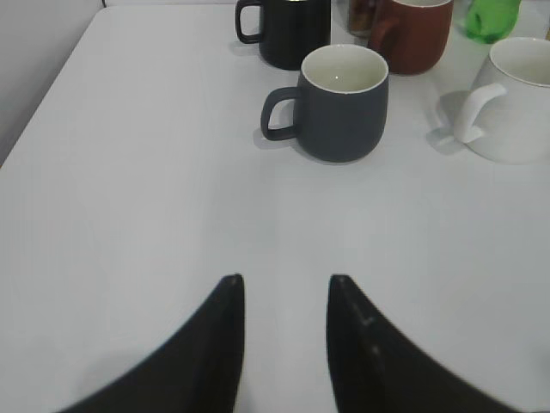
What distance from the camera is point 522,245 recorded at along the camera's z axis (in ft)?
1.109

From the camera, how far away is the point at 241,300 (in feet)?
0.354

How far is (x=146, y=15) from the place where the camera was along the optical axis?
24.17 inches

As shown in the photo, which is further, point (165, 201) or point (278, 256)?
point (165, 201)

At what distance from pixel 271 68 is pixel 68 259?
0.316 meters

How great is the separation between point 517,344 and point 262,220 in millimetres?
203

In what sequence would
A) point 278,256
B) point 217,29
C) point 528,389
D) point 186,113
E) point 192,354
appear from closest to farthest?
point 192,354, point 528,389, point 278,256, point 186,113, point 217,29

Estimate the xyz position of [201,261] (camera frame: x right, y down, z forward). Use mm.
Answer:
(-58, 55, 332)

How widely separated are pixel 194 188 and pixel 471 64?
37.2 cm

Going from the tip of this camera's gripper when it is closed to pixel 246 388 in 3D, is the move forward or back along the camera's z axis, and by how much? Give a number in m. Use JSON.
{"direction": "forward", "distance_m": 0.149}

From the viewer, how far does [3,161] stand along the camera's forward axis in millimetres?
492

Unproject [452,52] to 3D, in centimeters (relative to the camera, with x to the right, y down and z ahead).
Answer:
(22.4, -17.7, 53.8)

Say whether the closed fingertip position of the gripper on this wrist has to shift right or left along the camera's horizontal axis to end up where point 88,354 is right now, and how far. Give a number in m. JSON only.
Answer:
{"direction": "left", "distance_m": 0.127}

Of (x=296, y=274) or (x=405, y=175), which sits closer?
(x=296, y=274)

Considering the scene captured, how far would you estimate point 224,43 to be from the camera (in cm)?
56.0

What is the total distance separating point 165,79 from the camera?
505 mm

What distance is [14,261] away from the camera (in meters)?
0.335

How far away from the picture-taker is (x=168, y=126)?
17.54 inches

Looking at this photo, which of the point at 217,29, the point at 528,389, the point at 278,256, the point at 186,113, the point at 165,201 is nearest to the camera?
the point at 528,389

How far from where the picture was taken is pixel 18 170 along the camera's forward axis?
1.325 ft

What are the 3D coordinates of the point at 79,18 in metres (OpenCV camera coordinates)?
(-0.270, -0.240, 0.590)

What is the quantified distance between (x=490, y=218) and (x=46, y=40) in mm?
543

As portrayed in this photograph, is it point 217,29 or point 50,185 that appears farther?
point 217,29

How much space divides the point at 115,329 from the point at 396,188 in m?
0.256

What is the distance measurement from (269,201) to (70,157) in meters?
0.204

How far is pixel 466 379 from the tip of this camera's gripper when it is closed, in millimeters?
209

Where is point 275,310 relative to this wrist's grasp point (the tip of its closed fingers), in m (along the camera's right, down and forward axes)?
(-0.002, 0.049, 0.184)
